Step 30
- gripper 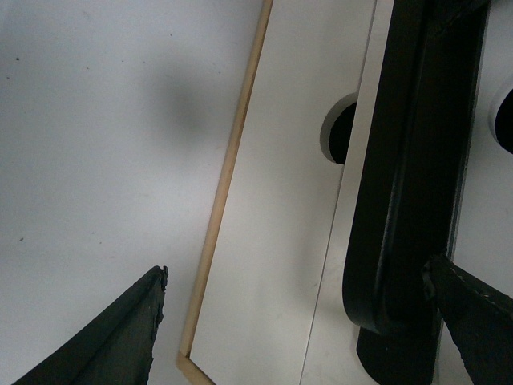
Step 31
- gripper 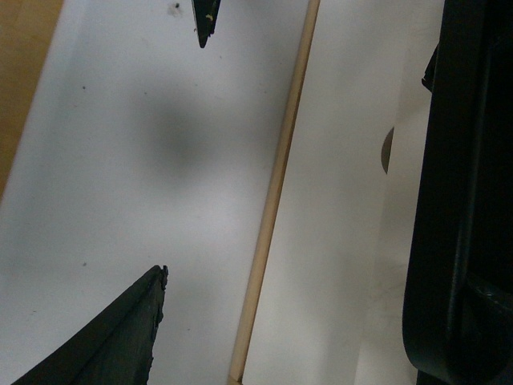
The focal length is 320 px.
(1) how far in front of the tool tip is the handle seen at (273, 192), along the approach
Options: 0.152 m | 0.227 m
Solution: 0.152 m
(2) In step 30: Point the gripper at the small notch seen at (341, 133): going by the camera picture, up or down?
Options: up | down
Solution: up
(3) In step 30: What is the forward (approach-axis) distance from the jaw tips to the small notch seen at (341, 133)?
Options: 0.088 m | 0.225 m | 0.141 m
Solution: 0.088 m
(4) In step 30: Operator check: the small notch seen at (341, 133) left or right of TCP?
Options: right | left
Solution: right
